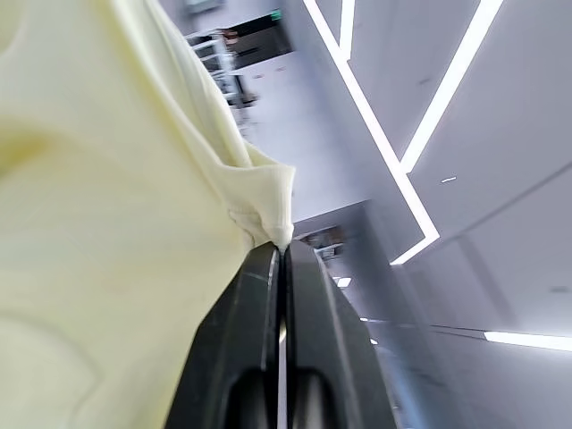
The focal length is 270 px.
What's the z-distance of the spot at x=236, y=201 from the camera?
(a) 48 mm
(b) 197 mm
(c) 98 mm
c
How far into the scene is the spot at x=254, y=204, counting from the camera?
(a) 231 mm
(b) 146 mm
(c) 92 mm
c
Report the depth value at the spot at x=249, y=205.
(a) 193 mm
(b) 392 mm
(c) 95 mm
c
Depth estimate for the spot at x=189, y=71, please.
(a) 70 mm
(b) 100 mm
b
